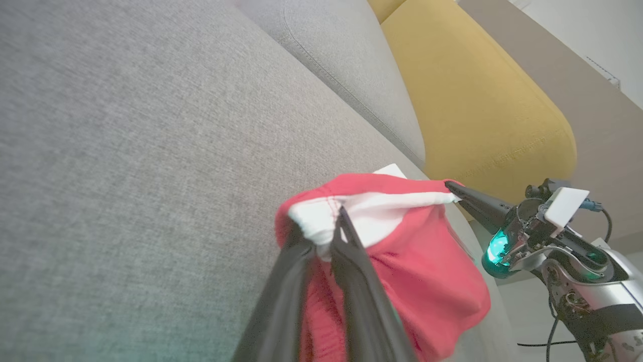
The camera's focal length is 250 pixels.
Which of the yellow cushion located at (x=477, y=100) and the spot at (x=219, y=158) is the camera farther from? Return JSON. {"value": "yellow cushion located at (x=477, y=100)"}
